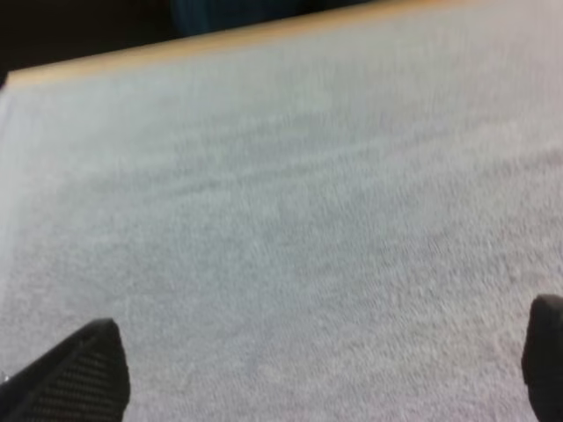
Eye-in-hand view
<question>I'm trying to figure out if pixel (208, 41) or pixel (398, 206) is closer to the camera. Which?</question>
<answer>Pixel (398, 206).</answer>
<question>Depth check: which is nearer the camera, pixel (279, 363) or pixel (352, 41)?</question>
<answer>Pixel (279, 363).</answer>
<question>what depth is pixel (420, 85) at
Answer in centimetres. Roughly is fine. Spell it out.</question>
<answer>Forty-five centimetres.</answer>
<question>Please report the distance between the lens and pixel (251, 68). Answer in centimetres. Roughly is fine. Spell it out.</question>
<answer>Forty-eight centimetres.</answer>
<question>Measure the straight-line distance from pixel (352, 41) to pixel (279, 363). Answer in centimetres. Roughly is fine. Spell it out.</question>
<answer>Thirty-two centimetres.</answer>
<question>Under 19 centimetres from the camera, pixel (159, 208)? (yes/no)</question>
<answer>No.</answer>
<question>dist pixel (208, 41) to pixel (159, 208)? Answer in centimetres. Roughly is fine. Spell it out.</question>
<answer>Twenty-one centimetres.</answer>
